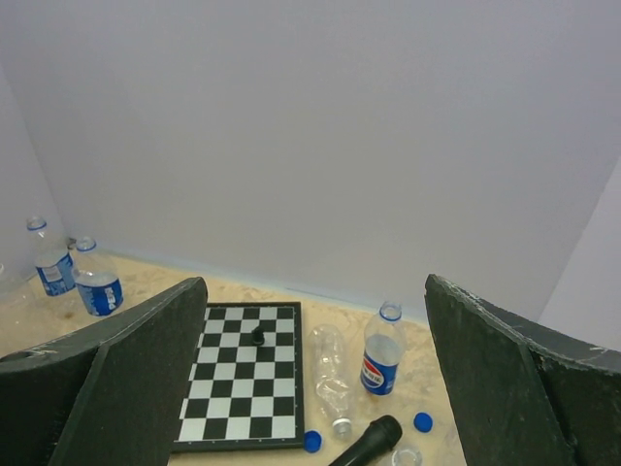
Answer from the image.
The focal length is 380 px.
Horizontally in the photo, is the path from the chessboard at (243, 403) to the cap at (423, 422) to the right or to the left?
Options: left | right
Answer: right
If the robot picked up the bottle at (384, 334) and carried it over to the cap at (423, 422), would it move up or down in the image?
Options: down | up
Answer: down
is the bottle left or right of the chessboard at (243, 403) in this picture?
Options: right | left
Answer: right
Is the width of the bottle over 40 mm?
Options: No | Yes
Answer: Yes
